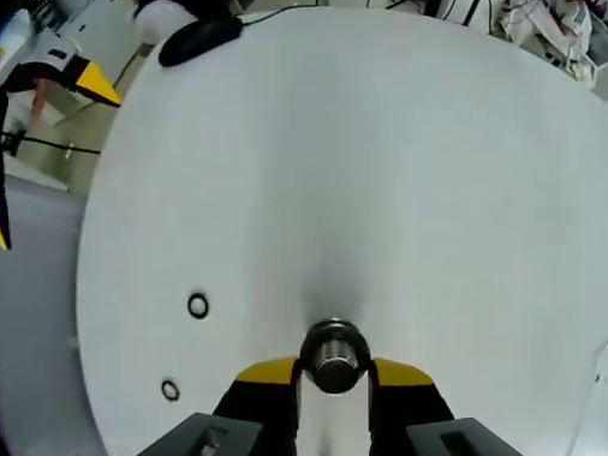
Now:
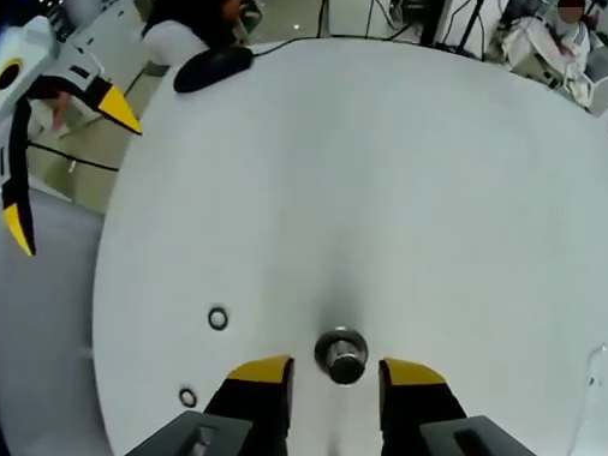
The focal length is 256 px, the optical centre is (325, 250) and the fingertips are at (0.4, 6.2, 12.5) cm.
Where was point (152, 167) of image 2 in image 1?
[134, 145]
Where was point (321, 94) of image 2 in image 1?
[316, 62]
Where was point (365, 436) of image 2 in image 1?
[357, 435]
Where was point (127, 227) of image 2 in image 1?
[109, 210]
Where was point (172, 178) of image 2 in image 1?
[155, 155]
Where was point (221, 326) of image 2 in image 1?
[202, 313]
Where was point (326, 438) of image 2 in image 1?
[317, 437]
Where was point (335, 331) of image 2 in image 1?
[328, 326]
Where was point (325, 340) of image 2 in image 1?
[316, 336]
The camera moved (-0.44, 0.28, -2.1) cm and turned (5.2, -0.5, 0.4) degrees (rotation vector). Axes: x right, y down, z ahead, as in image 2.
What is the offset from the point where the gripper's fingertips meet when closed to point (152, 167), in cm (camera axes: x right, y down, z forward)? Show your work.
Same point in image 1: (134, 145)
Lens distortion: too large to triangulate
Estimated depth ≈ 22.1 cm
Right of the camera ≈ -18.8 cm
Down from the camera ≈ -9.1 cm
Offset = (right, down, depth) − fingertips = (-18.8, -9.1, 22.1) − (0.4, 6.2, 12.5) = (-19.2, -15.3, 9.6) cm
Would closing now pinch that exact spot? no
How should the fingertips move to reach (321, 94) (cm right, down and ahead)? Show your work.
Same point in image 1: (316, 62)
Lens distortion: too large to triangulate
Estimated depth ≈ 23.5 cm
Right of the camera ≈ -0.4 cm
Down from the camera ≈ -16.6 cm
Offset = (right, down, depth) − fingertips = (-0.4, -16.6, 23.5) − (0.4, 6.2, 12.5) = (-0.8, -22.8, 11.0) cm
Would closing now pinch that exact spot? no
